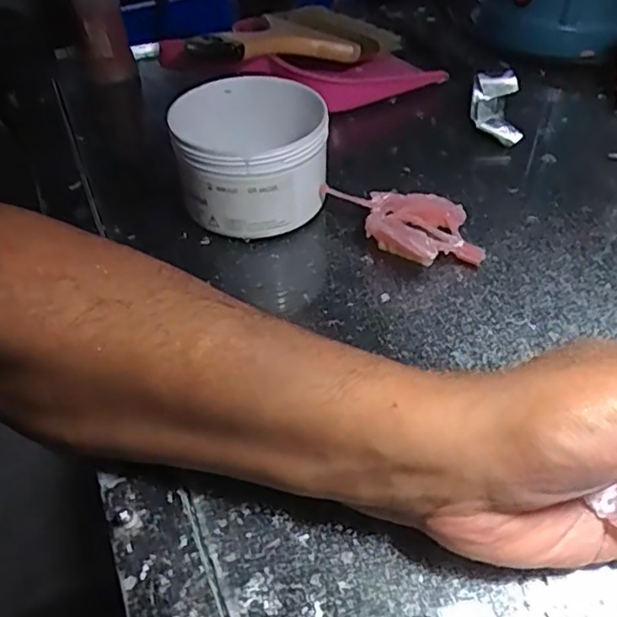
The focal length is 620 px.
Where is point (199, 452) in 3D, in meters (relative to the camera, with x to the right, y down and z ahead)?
(-0.041, 0.054, 0.230)

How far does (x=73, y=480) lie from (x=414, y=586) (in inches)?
43.68

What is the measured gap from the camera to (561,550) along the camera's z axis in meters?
0.212

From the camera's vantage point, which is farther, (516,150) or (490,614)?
(516,150)

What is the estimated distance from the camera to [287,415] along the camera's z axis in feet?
0.682

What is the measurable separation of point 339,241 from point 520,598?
8.32 inches

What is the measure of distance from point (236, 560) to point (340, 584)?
4.0 centimetres

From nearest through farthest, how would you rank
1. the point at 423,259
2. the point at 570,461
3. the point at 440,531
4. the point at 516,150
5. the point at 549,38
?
the point at 570,461
the point at 440,531
the point at 423,259
the point at 516,150
the point at 549,38

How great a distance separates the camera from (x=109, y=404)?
22.9cm

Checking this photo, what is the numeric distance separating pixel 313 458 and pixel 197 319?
63 mm

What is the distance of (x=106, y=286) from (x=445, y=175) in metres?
0.265

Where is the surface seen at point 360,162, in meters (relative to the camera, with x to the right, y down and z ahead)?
(0.036, -0.101, 0.427)

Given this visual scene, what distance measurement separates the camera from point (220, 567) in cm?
23.4

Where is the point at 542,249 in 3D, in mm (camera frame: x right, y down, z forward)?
(136, -34, 357)

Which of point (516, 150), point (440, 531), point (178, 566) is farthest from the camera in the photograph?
point (516, 150)

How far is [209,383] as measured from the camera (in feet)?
0.691

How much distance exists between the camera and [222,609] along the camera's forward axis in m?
0.223

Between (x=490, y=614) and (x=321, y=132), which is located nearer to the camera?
(x=490, y=614)

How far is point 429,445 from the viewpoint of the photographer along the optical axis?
0.198 meters

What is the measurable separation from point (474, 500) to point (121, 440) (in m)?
0.132

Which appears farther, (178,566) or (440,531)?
(178,566)

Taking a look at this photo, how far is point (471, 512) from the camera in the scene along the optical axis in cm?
20.3

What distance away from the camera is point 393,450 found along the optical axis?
0.654 feet
